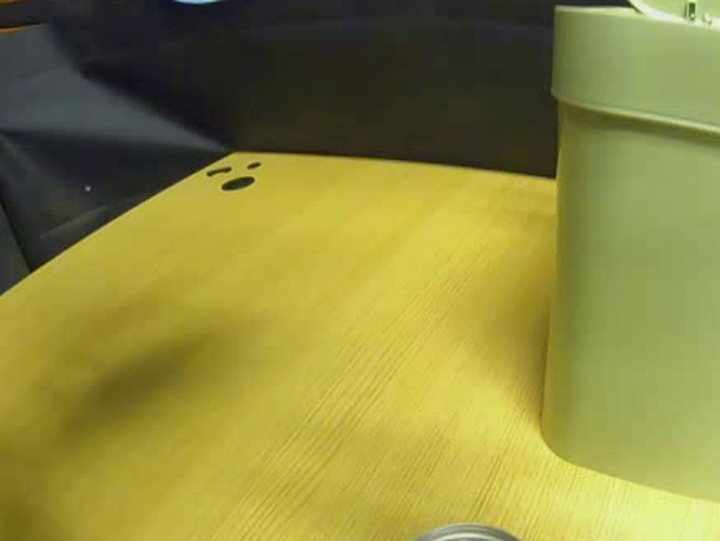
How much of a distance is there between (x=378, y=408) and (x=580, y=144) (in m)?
0.255

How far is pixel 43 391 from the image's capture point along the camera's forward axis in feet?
1.455

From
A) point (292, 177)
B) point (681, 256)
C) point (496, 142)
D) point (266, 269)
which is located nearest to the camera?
point (681, 256)

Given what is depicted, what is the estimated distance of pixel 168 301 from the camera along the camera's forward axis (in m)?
0.545

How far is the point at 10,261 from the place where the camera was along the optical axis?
71.0 centimetres

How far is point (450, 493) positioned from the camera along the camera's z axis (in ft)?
0.947

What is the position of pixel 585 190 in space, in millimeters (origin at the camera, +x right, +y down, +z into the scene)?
(90, -39, 199)

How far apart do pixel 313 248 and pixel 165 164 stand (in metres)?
0.527

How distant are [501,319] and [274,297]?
0.725 ft

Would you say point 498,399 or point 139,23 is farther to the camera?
point 139,23

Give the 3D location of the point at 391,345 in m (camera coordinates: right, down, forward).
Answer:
(0.025, 0.069, 0.425)

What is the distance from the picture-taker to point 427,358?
404mm

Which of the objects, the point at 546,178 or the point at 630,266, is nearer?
the point at 630,266

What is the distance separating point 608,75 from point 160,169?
929mm

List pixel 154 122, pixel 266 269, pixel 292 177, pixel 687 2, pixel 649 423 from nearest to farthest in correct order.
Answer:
pixel 649 423
pixel 687 2
pixel 266 269
pixel 292 177
pixel 154 122

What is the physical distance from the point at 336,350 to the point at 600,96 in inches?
12.48

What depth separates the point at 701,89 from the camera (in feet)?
0.467

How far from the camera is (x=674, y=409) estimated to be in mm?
221

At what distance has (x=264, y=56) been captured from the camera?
71.1 centimetres

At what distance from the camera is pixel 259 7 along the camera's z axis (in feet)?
2.079

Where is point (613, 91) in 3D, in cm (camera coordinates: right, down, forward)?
(8.7, -7.7, 16.5)

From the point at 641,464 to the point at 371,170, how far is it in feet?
2.019

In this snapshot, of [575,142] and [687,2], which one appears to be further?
[687,2]
